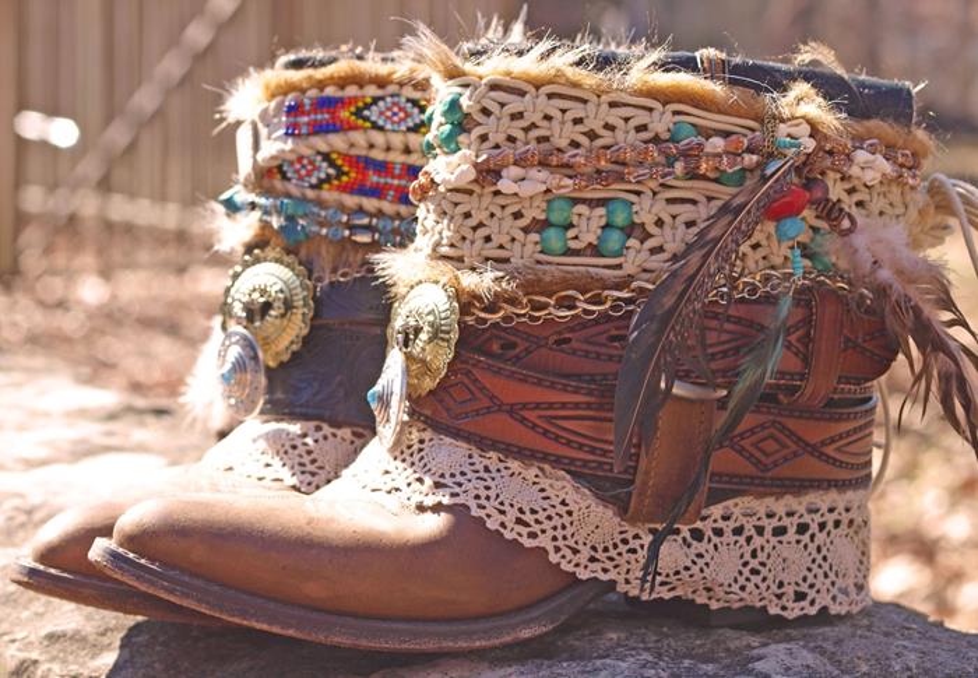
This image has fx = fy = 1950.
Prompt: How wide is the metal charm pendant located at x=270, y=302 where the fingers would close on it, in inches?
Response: roughly 1.6 inches

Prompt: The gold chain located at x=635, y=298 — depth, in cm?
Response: Close to 61.6 centimeters.

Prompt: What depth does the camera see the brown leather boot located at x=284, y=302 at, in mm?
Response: The brown leather boot located at x=284, y=302 sits about 705 millimeters away.

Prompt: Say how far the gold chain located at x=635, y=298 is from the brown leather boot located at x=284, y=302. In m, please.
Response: Approximately 0.149 meters.

